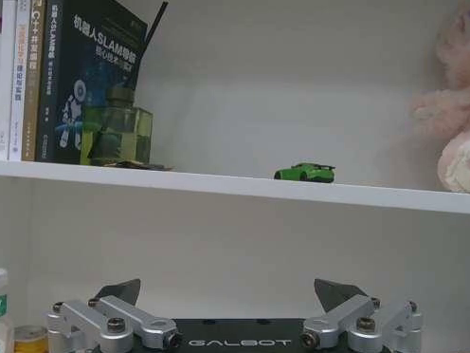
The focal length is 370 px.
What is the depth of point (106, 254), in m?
0.66
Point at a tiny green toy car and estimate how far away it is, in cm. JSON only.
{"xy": [305, 171], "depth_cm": 41.8}
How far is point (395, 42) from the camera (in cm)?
55.9
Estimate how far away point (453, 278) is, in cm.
55.4
